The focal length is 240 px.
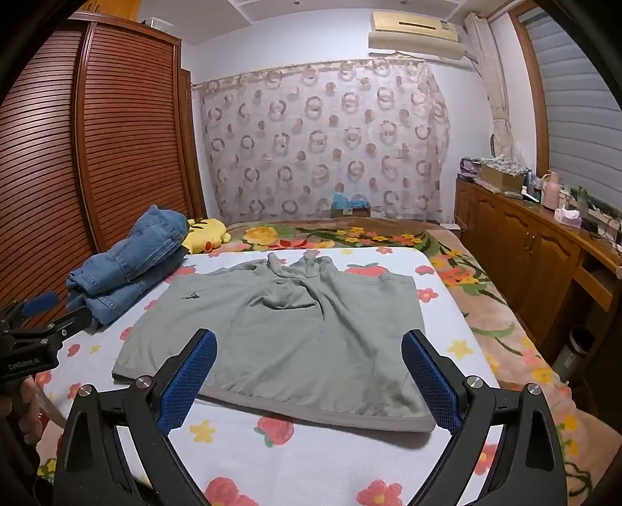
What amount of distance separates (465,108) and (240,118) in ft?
7.031

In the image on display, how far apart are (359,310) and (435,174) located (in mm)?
2103

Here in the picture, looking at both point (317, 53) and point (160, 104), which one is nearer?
point (160, 104)

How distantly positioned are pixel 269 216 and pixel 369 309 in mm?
2271

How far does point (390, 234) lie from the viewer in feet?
4.620

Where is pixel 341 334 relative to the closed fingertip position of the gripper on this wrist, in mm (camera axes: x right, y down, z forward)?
(41, 46, 174)

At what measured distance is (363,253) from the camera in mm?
505

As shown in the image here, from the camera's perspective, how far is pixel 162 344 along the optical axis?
11.31 inches

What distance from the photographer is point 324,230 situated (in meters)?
1.509

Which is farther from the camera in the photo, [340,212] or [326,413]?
[340,212]

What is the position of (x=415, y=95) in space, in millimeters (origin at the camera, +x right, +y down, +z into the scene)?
(945, -1498, 1683)

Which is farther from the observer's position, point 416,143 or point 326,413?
point 416,143

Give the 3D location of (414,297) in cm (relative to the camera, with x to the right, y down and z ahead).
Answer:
(16.1, 4.5, 35.4)

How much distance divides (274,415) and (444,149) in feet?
7.718

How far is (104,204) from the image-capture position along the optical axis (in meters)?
0.789

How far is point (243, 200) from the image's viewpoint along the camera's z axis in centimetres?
250.0

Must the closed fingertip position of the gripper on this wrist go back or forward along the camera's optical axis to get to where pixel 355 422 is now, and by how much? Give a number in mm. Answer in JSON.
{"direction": "forward", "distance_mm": 64}

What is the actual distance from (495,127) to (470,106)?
13.69 inches

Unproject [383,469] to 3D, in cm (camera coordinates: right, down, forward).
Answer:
(6.1, 16.0, 14.8)

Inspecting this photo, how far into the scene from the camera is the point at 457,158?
1839 millimetres

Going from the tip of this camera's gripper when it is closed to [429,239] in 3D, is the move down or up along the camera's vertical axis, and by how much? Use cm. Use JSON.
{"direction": "up", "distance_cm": 19.4}

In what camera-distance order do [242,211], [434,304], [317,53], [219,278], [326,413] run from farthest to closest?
1. [242,211]
2. [317,53]
3. [219,278]
4. [434,304]
5. [326,413]

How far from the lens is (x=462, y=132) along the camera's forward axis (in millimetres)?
1723

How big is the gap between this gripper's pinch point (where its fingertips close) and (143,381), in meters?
0.084

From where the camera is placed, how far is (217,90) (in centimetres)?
200.0

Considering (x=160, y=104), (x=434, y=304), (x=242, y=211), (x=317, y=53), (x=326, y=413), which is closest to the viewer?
(x=326, y=413)
